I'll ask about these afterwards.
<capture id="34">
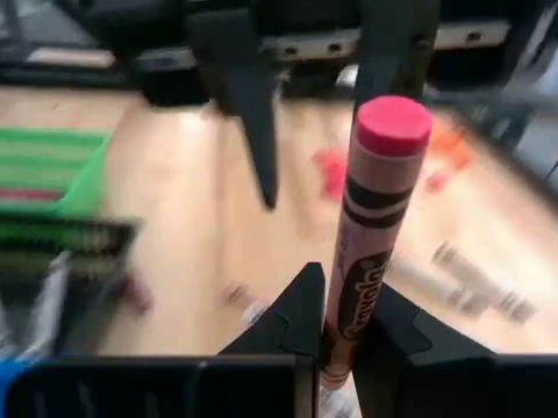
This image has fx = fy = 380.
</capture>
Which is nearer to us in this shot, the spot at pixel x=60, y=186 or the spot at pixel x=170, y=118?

spot at pixel x=60, y=186

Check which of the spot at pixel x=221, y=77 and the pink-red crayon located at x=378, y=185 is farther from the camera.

spot at pixel x=221, y=77

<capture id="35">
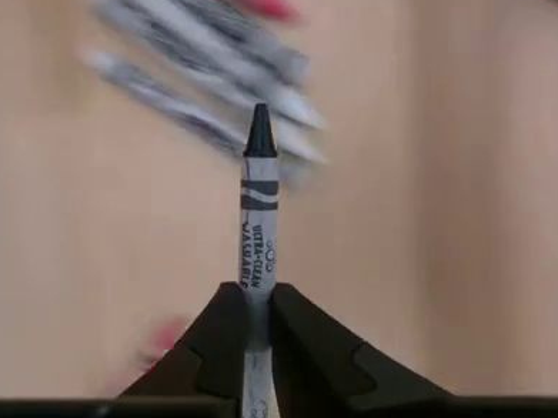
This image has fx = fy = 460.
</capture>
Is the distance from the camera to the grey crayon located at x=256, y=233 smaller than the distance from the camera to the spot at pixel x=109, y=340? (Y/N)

Y

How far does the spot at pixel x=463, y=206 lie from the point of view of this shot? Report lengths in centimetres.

16

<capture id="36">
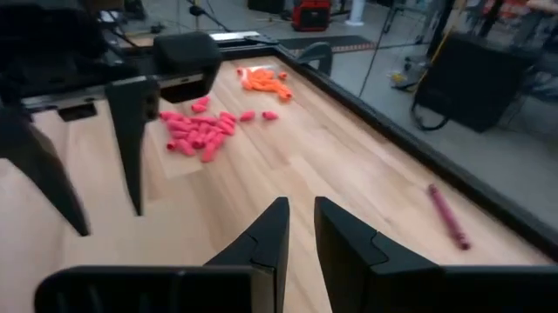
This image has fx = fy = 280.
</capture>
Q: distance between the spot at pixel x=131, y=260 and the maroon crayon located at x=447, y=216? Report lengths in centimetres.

30

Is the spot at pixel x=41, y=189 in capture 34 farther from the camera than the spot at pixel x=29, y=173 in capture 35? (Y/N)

Y

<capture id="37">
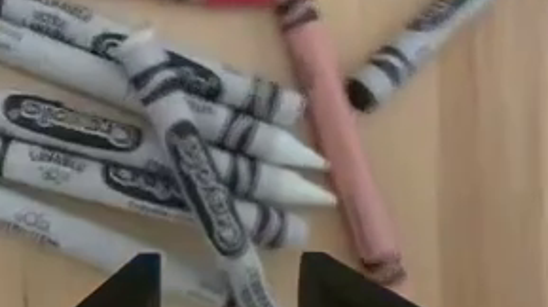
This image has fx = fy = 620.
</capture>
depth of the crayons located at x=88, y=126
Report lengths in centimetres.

13

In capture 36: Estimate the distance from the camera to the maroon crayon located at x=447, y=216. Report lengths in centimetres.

29

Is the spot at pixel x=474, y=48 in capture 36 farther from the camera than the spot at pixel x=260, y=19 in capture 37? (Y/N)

Y

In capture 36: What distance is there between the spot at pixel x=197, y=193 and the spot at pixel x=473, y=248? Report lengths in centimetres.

27

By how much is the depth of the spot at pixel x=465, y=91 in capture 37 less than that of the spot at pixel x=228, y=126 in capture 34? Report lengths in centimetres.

37

